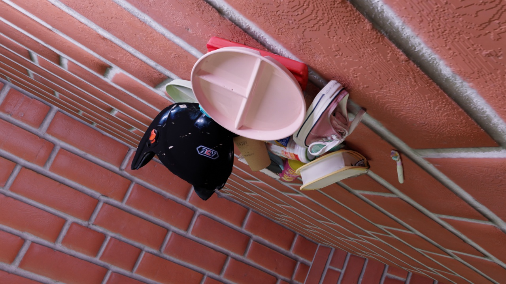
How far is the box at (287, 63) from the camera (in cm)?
70.8
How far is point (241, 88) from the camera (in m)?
0.673
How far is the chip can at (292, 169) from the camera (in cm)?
116.2
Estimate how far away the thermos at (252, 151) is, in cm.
100.6
